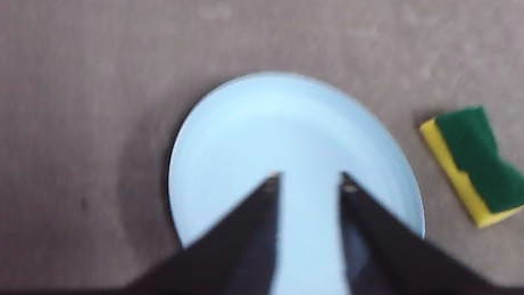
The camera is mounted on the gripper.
Poking the sponge so it moves toward the image's vertical centre line: right or left side?
a: right
b: left
a
When listing objects in order starting from the image's left edge, does the sponge come before or after the gripper?
a: after
b: before
a
